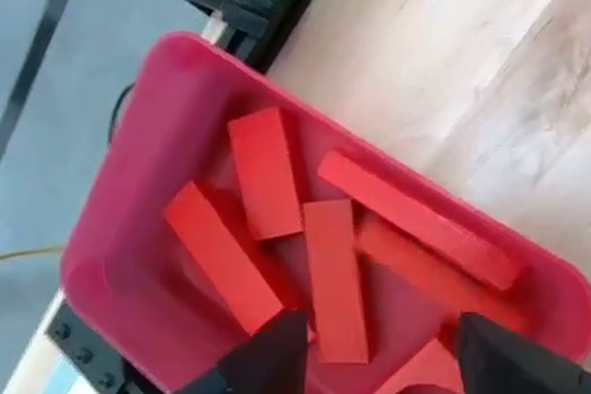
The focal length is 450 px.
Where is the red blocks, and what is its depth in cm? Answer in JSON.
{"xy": [329, 278], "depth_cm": 20.2}
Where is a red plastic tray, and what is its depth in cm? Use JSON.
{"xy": [120, 207], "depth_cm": 19.8}
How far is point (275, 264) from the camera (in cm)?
21.4
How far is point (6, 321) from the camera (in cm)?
164.0
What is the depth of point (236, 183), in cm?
22.6
